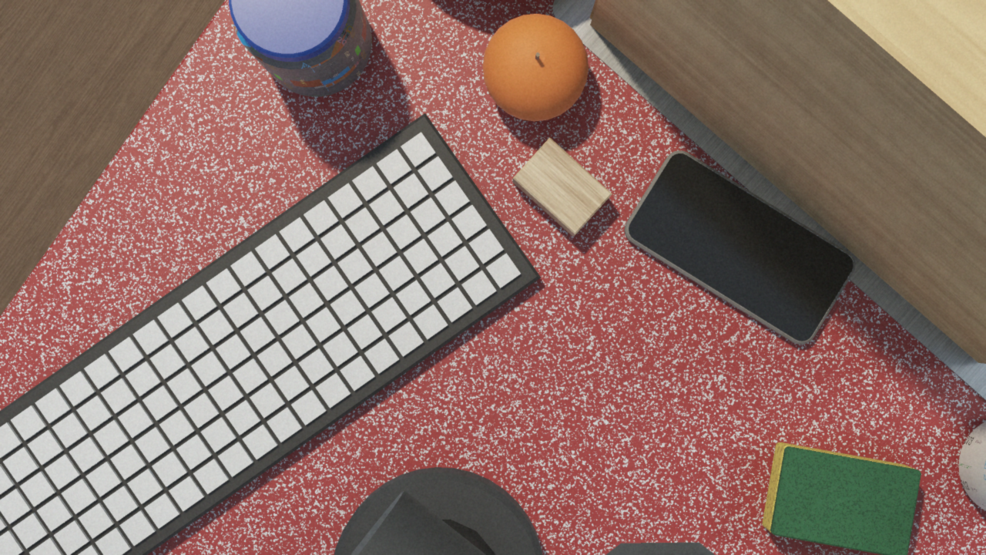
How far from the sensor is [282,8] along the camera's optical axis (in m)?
0.70

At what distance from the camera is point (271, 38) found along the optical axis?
2.302 ft

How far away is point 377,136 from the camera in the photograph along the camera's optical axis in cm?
82.0

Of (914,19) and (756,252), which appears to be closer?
(914,19)

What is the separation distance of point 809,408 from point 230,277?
0.38 meters

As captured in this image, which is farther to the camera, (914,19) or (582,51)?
(582,51)

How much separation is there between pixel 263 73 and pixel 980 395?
1.684 ft

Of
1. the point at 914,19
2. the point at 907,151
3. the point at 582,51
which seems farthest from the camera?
the point at 582,51

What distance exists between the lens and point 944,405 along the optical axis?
0.81 meters

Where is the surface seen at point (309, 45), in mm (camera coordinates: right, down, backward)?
(-103, -130, -701)

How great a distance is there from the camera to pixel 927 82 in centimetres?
50.2

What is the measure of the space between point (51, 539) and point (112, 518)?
0.132ft

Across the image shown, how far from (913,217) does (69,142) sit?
1.15 metres

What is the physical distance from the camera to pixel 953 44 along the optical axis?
50.2 cm

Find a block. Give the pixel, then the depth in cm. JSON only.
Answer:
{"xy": [561, 186], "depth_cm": 79.3}

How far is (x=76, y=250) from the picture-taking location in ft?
2.68

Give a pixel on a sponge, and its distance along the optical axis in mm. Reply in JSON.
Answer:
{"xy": [841, 499], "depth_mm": 783}

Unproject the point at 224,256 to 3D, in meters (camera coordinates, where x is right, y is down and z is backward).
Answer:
(-0.173, -0.014, -0.804)

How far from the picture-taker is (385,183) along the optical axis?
2.640 ft
